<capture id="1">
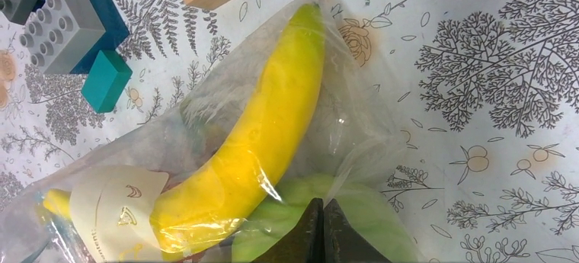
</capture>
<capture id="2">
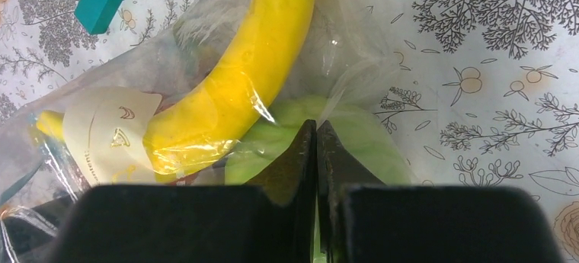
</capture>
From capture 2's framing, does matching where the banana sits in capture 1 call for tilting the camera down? no
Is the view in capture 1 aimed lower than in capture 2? no
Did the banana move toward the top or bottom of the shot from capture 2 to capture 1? bottom
